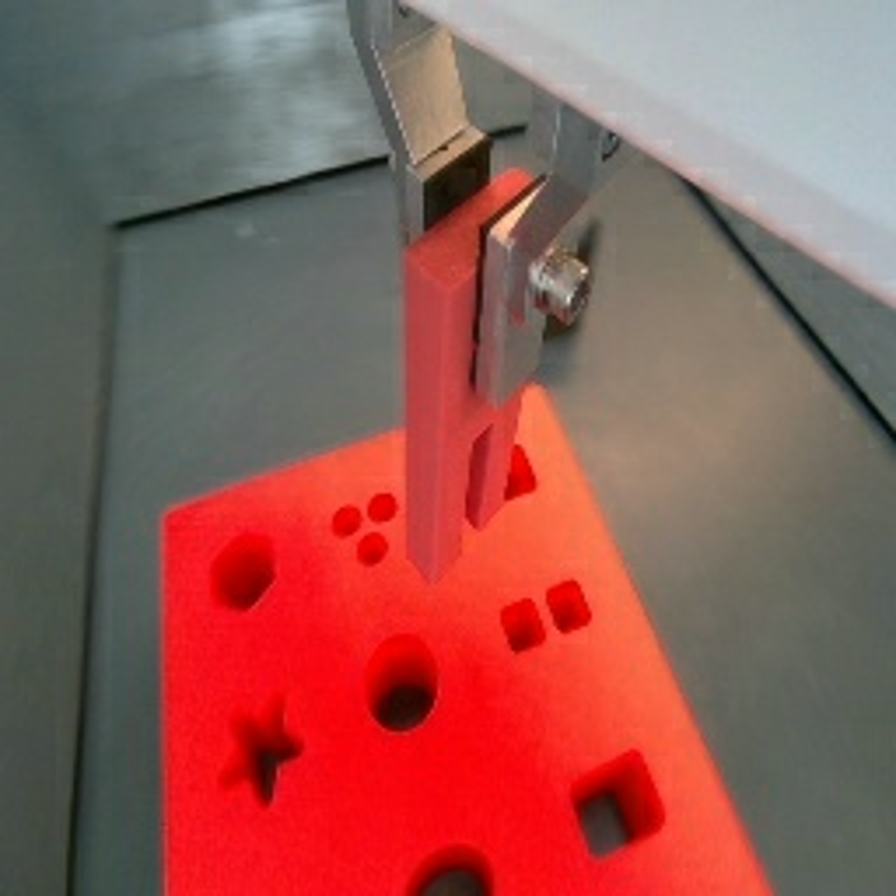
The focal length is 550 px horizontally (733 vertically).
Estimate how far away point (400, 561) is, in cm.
28.5
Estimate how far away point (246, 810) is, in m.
0.230
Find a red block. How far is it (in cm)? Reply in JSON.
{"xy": [341, 719], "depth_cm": 24.7}
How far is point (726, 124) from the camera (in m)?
0.061
